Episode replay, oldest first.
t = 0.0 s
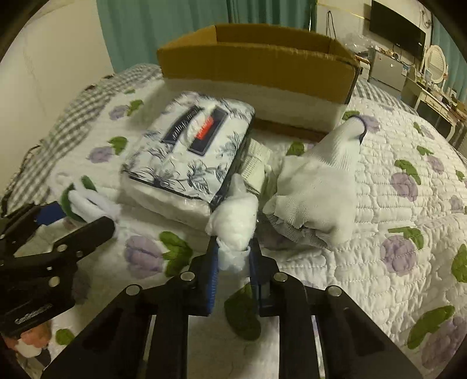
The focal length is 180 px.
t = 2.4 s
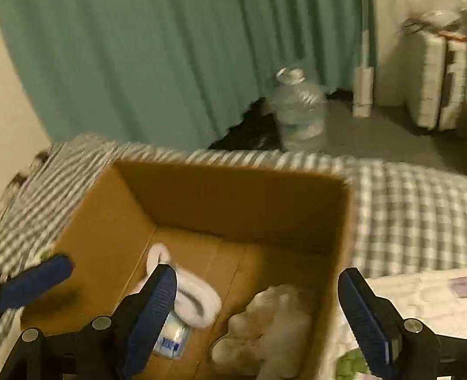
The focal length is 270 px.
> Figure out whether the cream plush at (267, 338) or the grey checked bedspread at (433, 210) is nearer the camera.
The cream plush.
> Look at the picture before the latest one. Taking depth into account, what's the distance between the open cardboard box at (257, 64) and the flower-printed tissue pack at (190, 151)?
10.6 cm.
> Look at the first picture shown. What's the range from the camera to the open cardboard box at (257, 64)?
13.3 cm.
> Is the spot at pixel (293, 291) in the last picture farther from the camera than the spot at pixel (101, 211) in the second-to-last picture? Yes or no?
Yes.
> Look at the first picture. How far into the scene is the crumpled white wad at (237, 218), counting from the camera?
11.3 cm.
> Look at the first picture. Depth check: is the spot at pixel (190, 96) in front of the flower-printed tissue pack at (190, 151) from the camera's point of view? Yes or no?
No.
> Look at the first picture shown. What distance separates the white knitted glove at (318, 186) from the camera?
11.0 cm.
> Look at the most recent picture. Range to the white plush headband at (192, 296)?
21.4 cm.
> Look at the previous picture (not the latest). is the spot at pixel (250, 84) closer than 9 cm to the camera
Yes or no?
No.
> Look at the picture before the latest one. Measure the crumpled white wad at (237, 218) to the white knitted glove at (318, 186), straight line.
5.8 cm.
